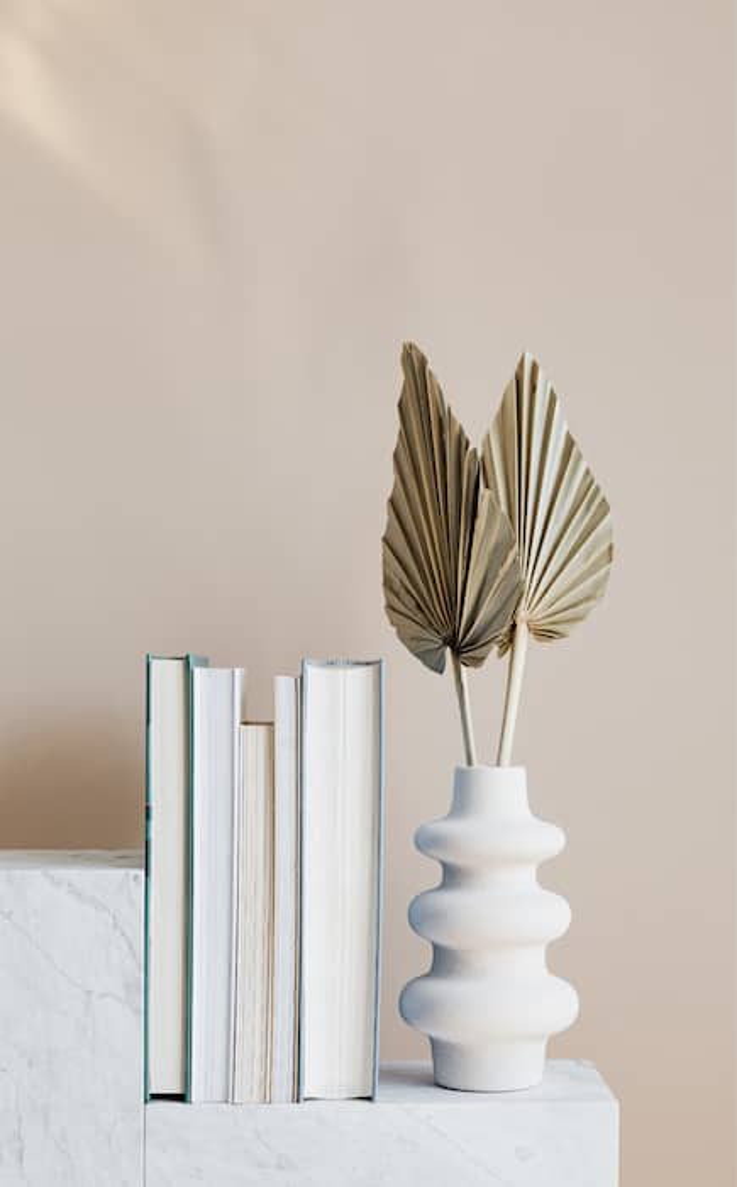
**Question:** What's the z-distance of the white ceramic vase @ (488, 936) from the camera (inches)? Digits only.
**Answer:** 47.2

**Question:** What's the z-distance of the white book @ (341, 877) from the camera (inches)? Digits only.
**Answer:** 47.2

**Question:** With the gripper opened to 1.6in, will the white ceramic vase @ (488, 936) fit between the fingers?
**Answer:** No

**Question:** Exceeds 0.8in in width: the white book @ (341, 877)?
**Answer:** Yes

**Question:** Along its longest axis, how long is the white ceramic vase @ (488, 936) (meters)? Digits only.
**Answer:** 0.175

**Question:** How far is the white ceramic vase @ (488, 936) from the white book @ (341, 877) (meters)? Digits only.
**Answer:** 0.086

